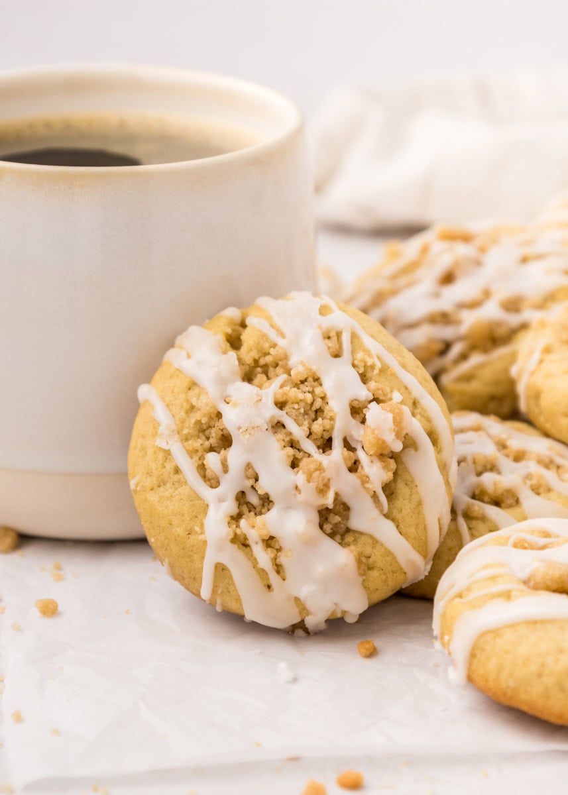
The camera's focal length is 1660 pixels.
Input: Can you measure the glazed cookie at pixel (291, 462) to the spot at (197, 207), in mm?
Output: 66
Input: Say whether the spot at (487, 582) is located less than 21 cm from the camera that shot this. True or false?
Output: false
